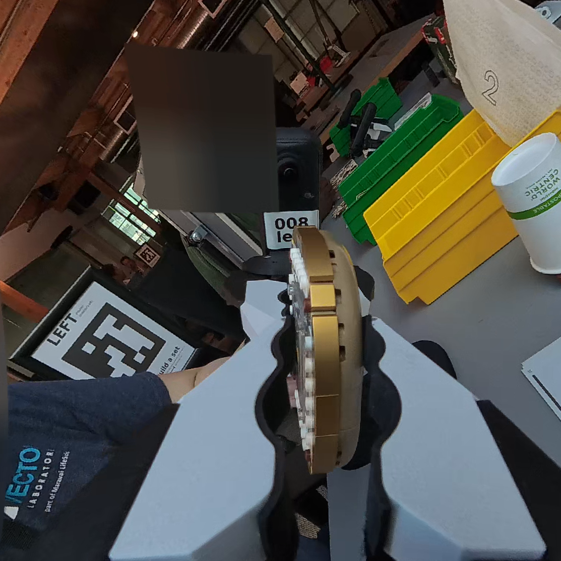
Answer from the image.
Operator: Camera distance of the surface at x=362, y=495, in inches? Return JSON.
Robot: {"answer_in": 16}
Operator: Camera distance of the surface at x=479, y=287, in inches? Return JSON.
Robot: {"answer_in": 19}
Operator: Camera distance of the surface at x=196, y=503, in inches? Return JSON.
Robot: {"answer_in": 3}
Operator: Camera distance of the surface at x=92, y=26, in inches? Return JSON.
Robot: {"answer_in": 193}
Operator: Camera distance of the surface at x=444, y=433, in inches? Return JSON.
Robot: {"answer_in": 3}
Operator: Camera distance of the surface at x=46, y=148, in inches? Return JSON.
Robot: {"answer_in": 214}
